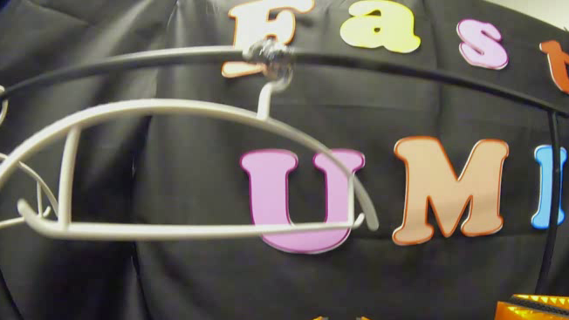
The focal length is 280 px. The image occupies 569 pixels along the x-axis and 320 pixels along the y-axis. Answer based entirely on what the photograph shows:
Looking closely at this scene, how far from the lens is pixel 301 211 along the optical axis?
0.58m

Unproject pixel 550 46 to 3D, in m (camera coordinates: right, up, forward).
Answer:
(0.715, 0.424, 0.461)

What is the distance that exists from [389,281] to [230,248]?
36.3cm

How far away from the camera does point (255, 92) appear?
23.37 inches

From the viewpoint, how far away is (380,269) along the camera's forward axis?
53.1cm

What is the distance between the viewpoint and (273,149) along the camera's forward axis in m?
0.59

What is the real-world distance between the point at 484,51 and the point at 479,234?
0.52m

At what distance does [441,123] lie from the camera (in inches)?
21.06

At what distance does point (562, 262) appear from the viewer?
1.406ft

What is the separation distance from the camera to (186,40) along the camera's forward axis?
625 millimetres

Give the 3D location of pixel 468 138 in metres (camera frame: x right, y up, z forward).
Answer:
(0.396, 0.067, 0.516)

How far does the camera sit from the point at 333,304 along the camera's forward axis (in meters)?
0.54

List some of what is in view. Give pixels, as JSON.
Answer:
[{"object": "black upright post", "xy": [554, 197]}, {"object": "larger white hanger", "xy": [172, 228]}, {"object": "thin black curved metal rail", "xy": [399, 71]}]

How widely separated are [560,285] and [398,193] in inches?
25.36

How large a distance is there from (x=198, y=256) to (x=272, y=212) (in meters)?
0.22
